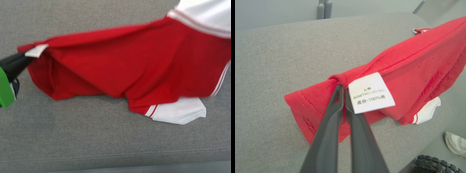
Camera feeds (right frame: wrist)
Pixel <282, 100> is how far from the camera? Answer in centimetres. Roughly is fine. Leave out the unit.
23
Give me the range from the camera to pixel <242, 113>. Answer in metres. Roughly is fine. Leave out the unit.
0.20
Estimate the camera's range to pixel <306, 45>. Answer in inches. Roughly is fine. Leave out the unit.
12
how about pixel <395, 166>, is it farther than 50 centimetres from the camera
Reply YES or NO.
NO
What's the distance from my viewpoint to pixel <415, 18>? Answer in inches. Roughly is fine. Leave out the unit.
22
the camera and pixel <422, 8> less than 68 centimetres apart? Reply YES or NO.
NO
